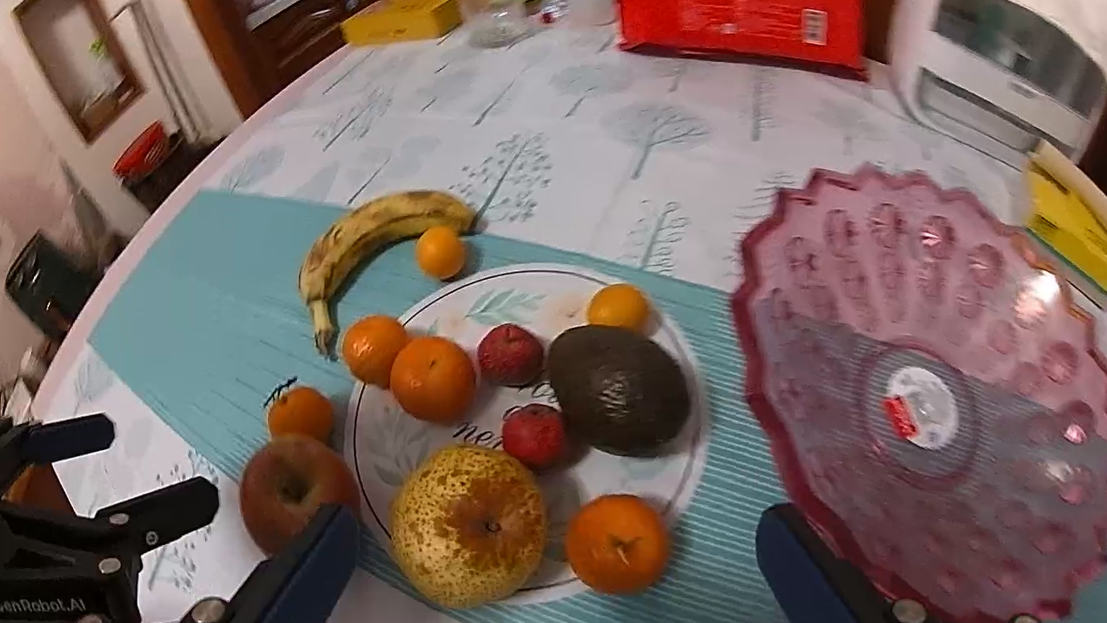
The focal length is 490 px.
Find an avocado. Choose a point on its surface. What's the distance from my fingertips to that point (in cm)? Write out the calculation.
Where the fingertips would meet: pixel (561, 499), depth ≈ 12.9 cm
Avocado: pixel (620, 389), depth ≈ 20.9 cm
Ahead = object depth − fingertip depth = 20.9 − 12.9 = 8.0 cm
Right of the fingertips ≈ 2.6 cm
Down from the fingertips ≈ -2.6 cm
Total distance = √(ahead² + right² + down²) = √(8.0² + 2.6² + (-2.6)²) = 8.8 cm
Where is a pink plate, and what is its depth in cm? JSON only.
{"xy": [933, 394], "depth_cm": 23.3}
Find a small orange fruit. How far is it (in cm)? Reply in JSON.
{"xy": [616, 539], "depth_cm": 18.9}
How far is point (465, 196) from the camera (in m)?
0.361
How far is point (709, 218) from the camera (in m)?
0.324
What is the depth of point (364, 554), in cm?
22.9
